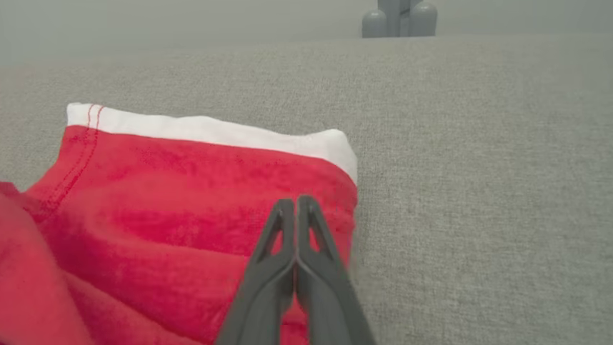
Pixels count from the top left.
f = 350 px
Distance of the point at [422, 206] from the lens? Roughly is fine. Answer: 18 cm.
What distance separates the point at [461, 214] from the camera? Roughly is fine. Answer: 18 cm.
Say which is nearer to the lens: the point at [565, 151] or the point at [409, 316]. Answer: The point at [409, 316].
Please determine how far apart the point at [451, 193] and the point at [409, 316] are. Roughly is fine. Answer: 7 cm.
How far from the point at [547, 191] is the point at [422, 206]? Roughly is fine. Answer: 6 cm.
